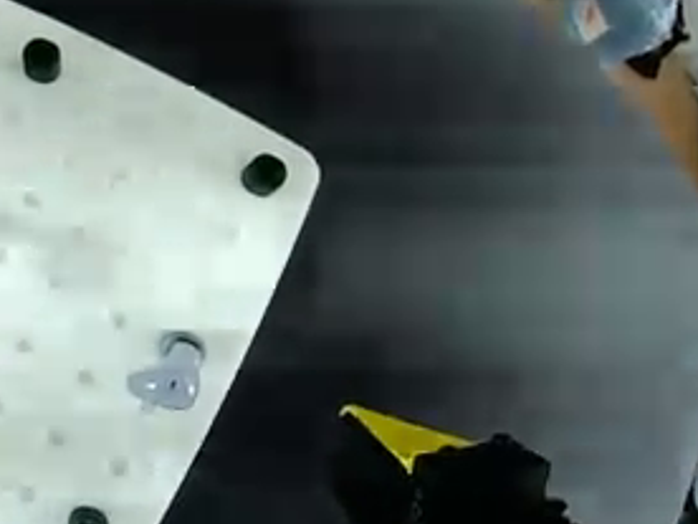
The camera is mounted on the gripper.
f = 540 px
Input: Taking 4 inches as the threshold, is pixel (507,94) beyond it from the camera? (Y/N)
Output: Y.
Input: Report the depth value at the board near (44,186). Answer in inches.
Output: About 5.5 inches.
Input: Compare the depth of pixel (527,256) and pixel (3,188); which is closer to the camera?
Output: It's pixel (3,188).
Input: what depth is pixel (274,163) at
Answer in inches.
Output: That's 6.4 inches.
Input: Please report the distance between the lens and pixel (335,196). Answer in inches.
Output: Close to 7.6 inches.
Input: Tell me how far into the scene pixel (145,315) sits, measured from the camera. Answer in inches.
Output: Depth: 5.9 inches.
